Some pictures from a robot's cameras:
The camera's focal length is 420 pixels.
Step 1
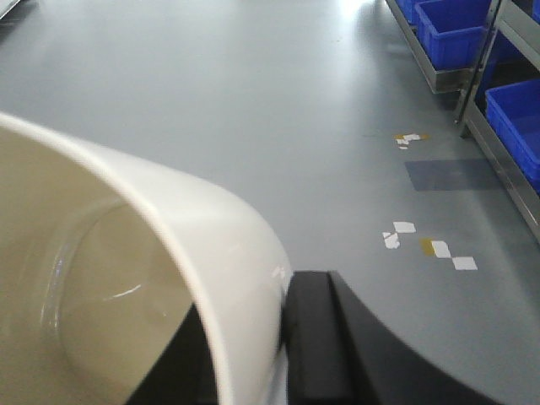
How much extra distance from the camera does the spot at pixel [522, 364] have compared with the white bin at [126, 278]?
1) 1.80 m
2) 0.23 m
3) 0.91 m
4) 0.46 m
3
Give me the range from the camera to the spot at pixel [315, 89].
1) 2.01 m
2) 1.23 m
1
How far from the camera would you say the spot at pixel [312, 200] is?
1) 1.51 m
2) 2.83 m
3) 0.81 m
1
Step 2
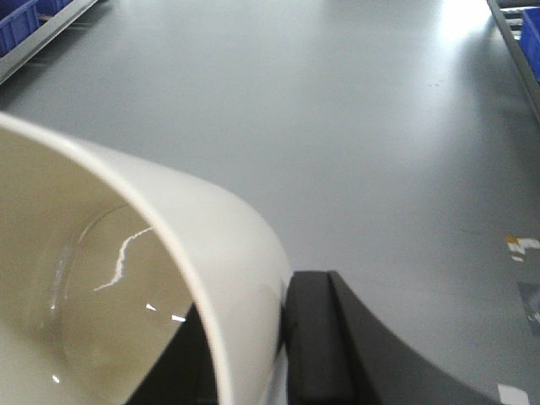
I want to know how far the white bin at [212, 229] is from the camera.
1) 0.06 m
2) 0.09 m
2
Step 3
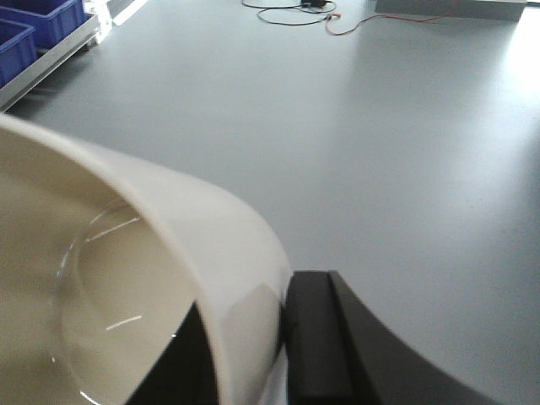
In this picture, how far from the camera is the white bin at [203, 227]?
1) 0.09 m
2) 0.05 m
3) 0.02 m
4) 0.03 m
1
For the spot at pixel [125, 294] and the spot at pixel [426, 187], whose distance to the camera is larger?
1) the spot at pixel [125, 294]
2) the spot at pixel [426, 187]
2
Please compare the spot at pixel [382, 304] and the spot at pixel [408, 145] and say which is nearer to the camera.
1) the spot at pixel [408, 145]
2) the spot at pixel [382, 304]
2
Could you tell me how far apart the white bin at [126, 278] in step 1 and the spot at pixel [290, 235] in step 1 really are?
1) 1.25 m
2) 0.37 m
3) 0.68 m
1
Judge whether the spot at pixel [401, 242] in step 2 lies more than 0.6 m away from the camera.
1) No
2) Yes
2
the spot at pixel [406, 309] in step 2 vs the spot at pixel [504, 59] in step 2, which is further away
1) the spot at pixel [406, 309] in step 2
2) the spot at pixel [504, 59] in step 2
2
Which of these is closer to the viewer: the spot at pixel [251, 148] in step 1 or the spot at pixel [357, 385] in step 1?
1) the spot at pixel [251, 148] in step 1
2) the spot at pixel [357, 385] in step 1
2
